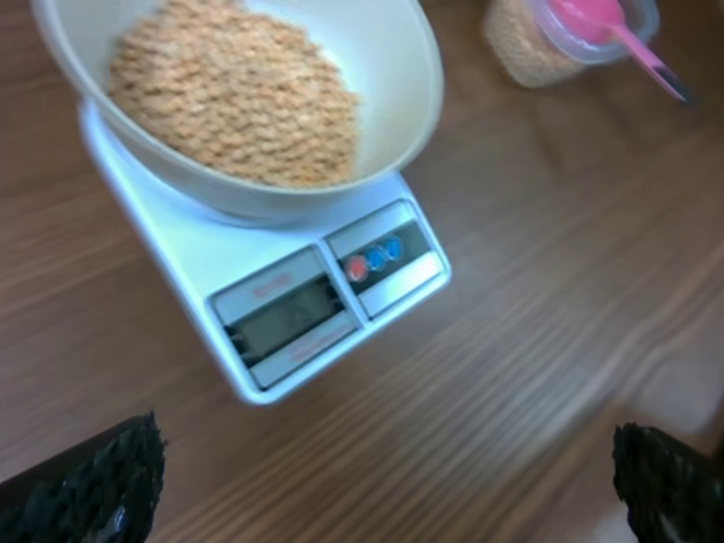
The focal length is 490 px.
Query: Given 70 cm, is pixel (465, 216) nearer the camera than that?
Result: yes
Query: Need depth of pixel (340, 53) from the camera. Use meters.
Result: 0.292
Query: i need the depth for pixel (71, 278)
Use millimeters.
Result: 247
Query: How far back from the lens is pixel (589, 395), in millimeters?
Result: 352
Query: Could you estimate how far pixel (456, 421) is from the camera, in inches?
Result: 11.9
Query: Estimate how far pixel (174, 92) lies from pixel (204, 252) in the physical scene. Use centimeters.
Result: 7.6
